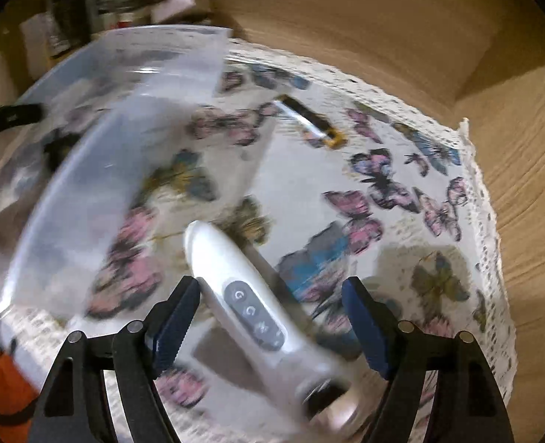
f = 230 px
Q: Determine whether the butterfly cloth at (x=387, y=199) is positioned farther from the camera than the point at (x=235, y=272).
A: Yes.
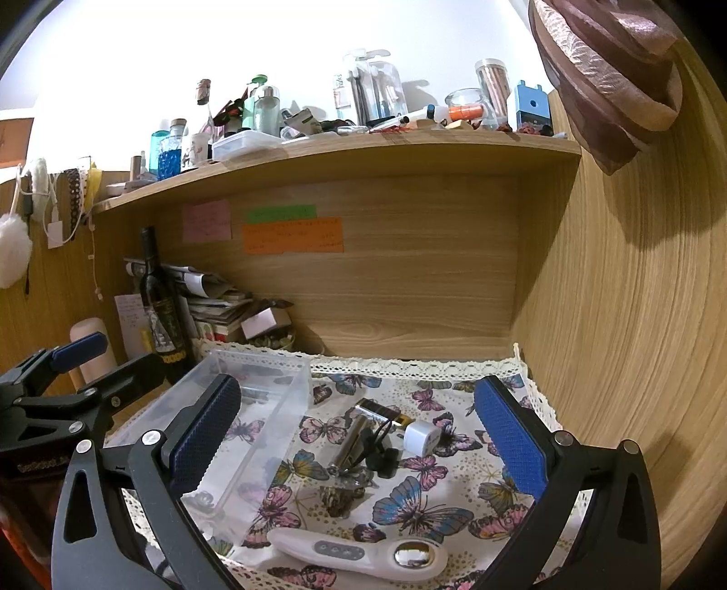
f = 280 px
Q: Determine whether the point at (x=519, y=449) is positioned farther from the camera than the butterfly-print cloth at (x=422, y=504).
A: No.
